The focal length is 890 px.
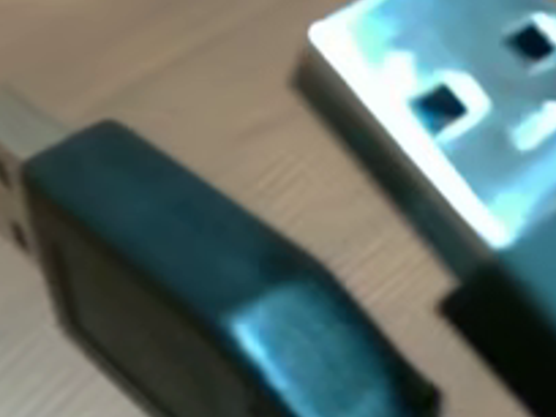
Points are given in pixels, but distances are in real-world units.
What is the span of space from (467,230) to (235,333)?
0.073 ft

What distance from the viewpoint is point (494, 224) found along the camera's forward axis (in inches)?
2.80

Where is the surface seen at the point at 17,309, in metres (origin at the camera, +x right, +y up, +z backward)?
(-0.155, -0.060, -0.521)

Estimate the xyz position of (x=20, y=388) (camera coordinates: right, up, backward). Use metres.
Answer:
(-0.145, -0.101, -0.489)

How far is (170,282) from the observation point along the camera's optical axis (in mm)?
82

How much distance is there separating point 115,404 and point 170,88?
0.272m

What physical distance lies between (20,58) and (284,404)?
2.049 feet

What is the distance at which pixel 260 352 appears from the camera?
0.078m

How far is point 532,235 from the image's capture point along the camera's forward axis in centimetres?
7.1

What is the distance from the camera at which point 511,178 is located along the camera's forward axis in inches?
2.88

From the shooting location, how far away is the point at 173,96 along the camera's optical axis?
0.674 meters

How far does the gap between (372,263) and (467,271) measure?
55.3 cm

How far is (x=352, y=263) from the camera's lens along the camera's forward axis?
2.023ft

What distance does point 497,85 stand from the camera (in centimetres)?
7.7

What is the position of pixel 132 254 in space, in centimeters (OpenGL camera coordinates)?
(-1.4, -0.5, -8.5)

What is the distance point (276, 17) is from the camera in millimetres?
770
